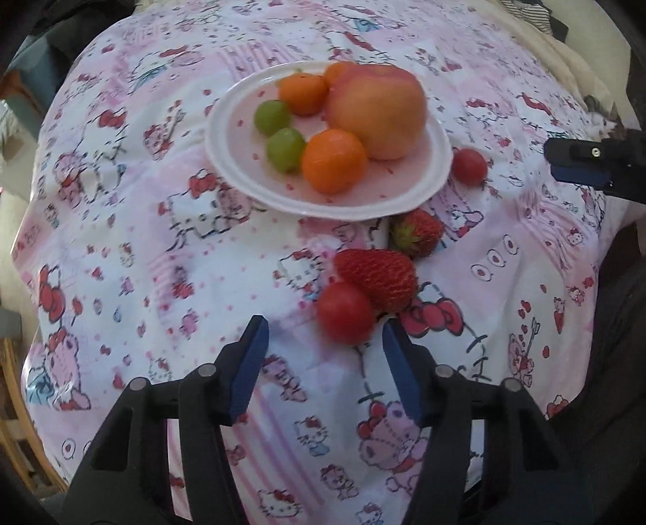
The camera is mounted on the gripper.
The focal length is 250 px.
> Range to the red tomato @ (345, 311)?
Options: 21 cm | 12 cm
12 cm
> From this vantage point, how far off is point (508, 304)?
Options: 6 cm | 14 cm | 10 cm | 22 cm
14 cm
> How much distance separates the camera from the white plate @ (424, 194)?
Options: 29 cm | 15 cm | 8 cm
15 cm
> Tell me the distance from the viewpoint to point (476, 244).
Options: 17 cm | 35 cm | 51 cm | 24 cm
17 cm
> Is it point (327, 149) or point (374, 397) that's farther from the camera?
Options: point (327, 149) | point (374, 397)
point (327, 149)
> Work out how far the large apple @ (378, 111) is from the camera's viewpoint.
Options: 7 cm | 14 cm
14 cm
